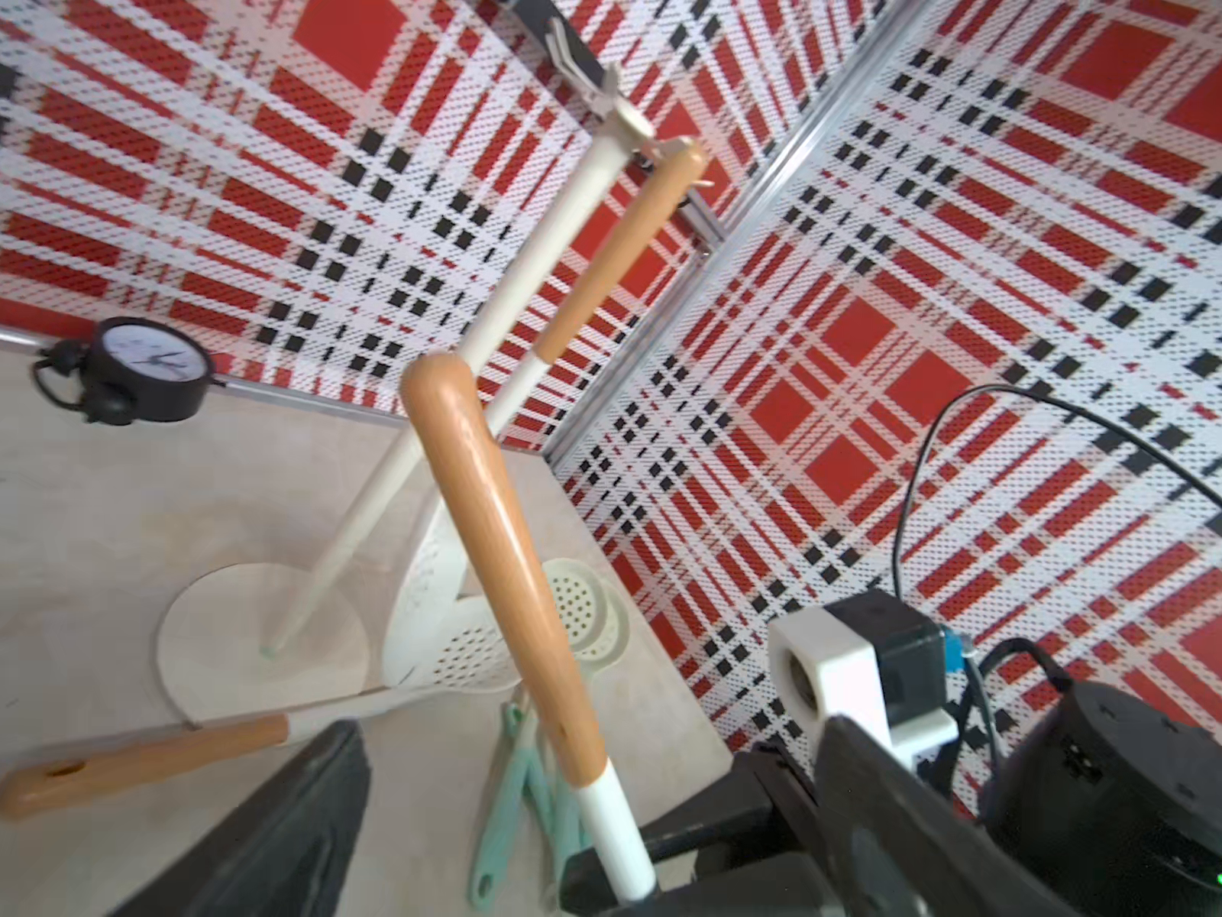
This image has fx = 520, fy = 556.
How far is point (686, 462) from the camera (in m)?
0.840
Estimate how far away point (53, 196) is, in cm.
41.2
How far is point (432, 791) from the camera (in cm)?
38.4
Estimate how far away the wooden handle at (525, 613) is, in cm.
13.9
